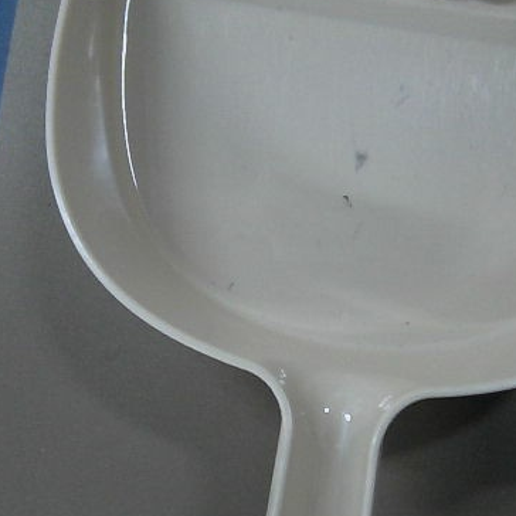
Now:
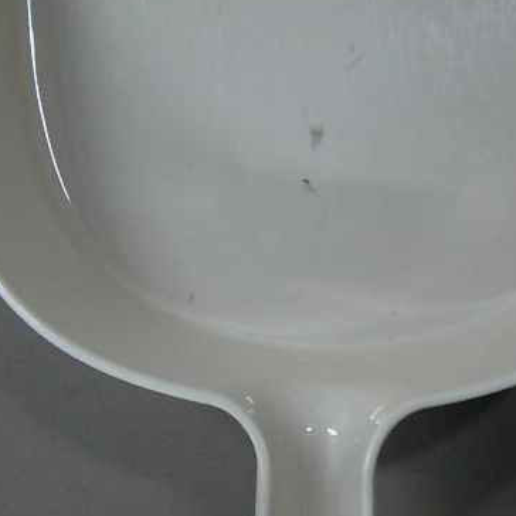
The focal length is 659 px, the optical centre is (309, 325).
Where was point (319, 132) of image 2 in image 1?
[363, 156]
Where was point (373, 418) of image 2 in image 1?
[382, 406]
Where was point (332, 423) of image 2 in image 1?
[346, 406]
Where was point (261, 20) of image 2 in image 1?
[325, 54]
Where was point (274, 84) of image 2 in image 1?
[329, 110]
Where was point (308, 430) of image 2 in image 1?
[325, 410]
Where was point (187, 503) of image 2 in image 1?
[201, 469]
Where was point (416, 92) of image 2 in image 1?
[451, 134]
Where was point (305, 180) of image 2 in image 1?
[345, 197]
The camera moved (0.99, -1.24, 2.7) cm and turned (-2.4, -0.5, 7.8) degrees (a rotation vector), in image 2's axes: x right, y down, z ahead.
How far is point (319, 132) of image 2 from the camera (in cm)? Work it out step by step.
Same point in image 1: (363, 156)
Lens distortion: small
Corrected for the turn = (363, 156) rotated by (2.4, 0.5, -7.8) degrees = (344, 120)
Disparity in x = 344 - 319 = 25 px
Pixels from centre = 344 - 309 = 35 px
Depth = (focal length * move right - pixels from centre * move ahead) / disparity = (659 * 0.99 - 35 * 2.7) / 25 = (652.41 - 94.5) / 25 = 557.91 / 25 = 22.3 cm
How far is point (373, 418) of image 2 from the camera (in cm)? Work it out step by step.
Same point in image 1: (382, 406)
Lens distortion: small
Corrected for the turn = (382, 406) rotated by (2.4, 0.5, -7.8) degrees = (396, 367)
Disparity in y = 367 - 418 = -51 px
Pixels from centre = 367 - 325 = 42 px
Depth = (focal length * move down - pixels from centre * move ahead) / disparity = (659 * (-1.24) - 42 * 2.7) / (-51) = (-817.16 - 113.4) / (-51) = -930.56 / (-51) = 18.2 cm
